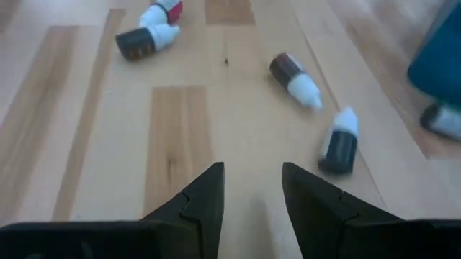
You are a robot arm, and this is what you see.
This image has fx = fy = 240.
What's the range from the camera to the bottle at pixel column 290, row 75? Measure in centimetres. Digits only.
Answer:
16.2
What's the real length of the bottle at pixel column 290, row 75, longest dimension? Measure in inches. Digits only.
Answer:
1.9
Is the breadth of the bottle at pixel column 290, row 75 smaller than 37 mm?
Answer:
yes
